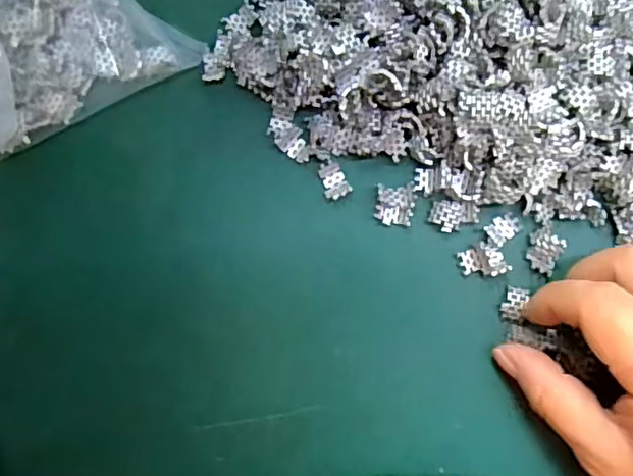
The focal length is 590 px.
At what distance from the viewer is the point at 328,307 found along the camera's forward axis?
0.264m

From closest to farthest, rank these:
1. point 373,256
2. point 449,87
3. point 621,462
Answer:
point 621,462 < point 449,87 < point 373,256

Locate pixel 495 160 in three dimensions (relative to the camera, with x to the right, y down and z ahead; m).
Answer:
(0.078, -0.034, 0.252)

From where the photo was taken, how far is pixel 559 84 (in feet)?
0.806

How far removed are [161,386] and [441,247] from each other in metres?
0.138

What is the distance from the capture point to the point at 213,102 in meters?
0.279

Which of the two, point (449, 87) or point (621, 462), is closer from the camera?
point (621, 462)

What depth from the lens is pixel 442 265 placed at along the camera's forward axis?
262 mm

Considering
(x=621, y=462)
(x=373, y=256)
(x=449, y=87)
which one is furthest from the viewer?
(x=373, y=256)

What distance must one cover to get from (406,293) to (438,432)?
6.1 cm

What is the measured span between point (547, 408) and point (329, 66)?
163mm

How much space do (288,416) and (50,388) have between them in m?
0.105

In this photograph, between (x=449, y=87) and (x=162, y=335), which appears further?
(x=162, y=335)

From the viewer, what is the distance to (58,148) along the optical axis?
0.916 ft

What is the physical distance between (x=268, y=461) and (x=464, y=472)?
0.083m

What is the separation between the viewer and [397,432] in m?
0.255

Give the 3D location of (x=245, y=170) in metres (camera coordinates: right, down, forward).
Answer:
(-0.033, -0.031, 0.275)

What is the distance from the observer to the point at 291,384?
261mm

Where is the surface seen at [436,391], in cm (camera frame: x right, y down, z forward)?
(5.2, 6.6, 25.5)

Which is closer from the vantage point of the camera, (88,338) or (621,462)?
(621,462)

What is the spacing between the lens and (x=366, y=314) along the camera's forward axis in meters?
0.262

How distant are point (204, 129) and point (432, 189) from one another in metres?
0.109

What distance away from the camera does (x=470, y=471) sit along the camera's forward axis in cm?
25.1
